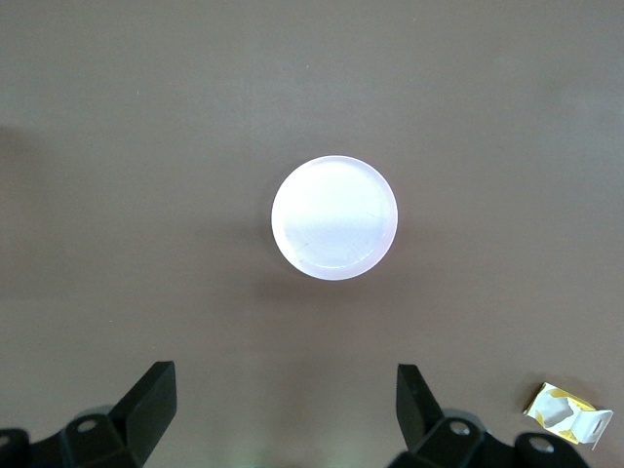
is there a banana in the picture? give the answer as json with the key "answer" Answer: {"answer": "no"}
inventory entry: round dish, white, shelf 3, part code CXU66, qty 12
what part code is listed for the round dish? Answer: CXU66
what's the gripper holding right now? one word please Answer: nothing
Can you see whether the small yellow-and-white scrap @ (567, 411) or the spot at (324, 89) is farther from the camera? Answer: The small yellow-and-white scrap @ (567, 411).
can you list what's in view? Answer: white round disc, small yellow-and-white item, black gripper fingers
